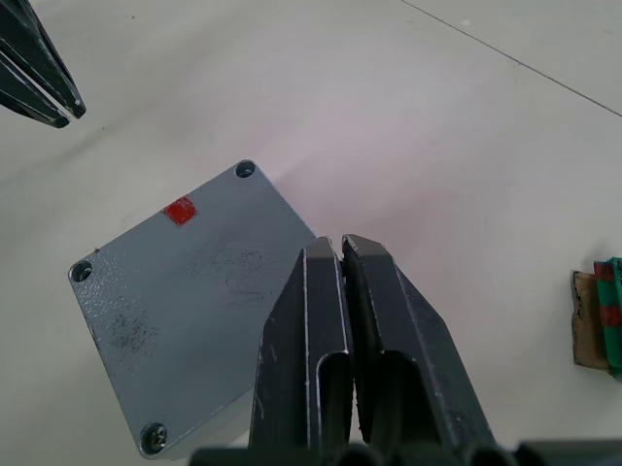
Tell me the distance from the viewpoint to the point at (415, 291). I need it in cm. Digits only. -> 7.4
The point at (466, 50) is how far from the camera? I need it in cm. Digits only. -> 23.1
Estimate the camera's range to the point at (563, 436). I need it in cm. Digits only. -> 13.2
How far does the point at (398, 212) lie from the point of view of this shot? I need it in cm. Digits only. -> 18.3
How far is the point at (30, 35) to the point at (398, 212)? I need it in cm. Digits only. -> 15.5
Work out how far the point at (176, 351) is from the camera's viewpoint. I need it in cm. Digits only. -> 11.3
